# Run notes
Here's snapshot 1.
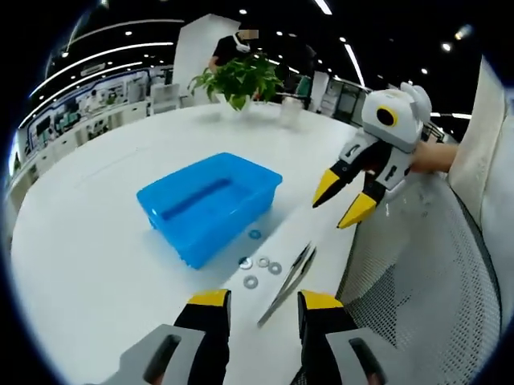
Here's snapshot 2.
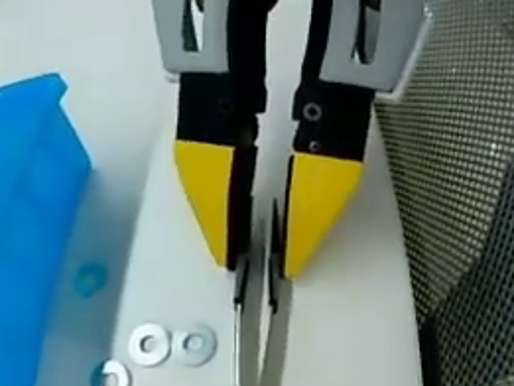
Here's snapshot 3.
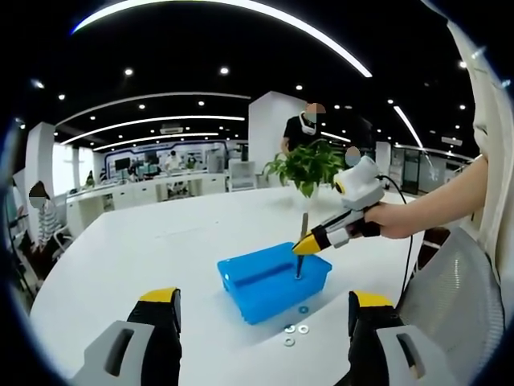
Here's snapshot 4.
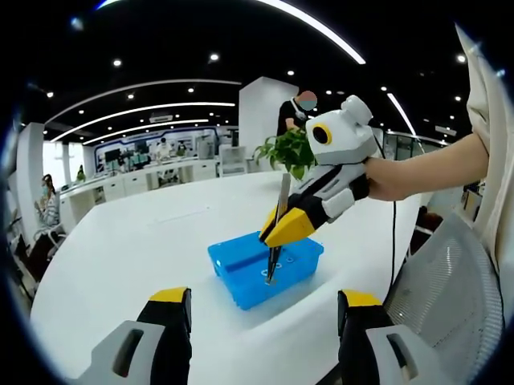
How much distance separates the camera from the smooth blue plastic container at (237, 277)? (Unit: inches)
10.9 in.
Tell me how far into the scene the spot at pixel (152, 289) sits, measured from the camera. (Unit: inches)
8.9 in.
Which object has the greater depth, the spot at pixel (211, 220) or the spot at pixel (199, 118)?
The spot at pixel (199, 118).
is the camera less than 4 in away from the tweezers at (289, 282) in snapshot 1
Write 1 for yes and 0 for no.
0
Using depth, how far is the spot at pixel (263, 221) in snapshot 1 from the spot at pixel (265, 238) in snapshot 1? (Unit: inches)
1.3 in.
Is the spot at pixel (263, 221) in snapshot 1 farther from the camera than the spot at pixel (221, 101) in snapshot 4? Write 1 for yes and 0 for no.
0
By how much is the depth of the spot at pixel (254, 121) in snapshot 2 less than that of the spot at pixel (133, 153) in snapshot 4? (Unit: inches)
138.6 in.
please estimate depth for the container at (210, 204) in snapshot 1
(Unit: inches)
9.7 in.
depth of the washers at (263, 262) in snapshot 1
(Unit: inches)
7.6 in.
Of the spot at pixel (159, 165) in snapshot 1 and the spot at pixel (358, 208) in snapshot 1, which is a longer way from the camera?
The spot at pixel (159, 165) in snapshot 1.
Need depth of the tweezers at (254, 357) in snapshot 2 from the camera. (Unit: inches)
5.2 in.
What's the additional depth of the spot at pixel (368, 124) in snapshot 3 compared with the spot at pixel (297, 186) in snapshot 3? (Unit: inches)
28.0 in.
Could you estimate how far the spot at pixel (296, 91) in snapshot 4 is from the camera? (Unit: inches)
116.2 in.
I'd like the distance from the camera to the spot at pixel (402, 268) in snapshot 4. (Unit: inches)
10.5 in.
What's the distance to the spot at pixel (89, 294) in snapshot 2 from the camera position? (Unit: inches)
6.1 in.
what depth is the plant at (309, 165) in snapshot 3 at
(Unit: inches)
27.1 in.
